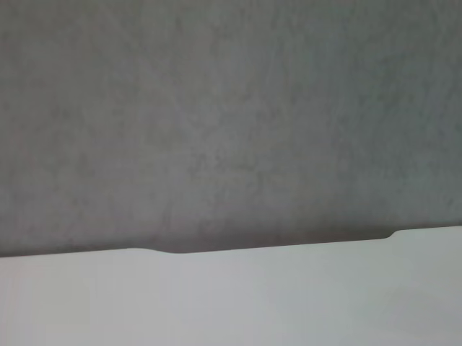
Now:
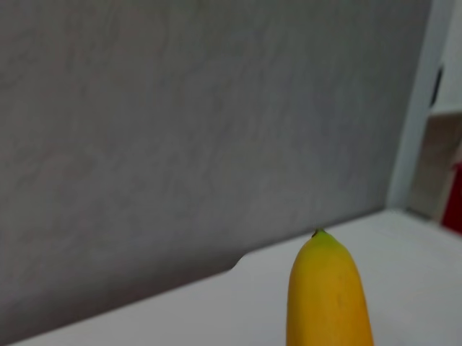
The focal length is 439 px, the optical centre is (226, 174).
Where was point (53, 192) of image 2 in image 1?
[242, 137]
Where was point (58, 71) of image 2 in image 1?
[265, 33]
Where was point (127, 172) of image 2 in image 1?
[302, 130]
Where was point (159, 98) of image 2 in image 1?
[339, 65]
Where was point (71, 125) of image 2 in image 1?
[267, 80]
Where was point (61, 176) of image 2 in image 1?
[251, 124]
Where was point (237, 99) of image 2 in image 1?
[407, 75]
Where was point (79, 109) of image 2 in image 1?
[275, 68]
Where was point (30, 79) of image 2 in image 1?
[244, 37]
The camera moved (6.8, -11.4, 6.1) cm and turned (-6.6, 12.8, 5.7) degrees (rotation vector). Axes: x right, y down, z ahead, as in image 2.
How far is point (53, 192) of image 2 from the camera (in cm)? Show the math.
Match in image 1: (242, 137)
Lens distortion: small
Without the rotation = (242, 137) rotated by (6.6, -12.8, -5.7) degrees = (136, 88)
Parallax in y = 88 − 192 = -104 px
Pixels from centre = 88 − 174 = -86 px
Depth = (focal length × move down − pixels from centre × move ahead) ÷ parallax = (439 × (-11.4) − (-86) × 6.1) ÷ (-104) = (-5004.6 − (-524.6)) ÷ (-104) = -4480 ÷ (-104) = 43.1 cm
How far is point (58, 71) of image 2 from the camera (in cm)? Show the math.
Match in image 1: (265, 33)
Lens distortion: small
Without the rotation = (265, 33) rotated by (6.6, -12.8, -5.7) degrees = (148, -25)
Parallax in y = -25 − 71 = -96 px
Pixels from centre = -25 − 174 = -199 px
Depth = (focal length × move down − pixels from centre × move ahead) ÷ parallax = (439 × (-11.4) − (-199) × 6.1) ÷ (-96) = (-5004.6 − (-1213.9)) ÷ (-96) = -3790.7 ÷ (-96) = 39.5 cm
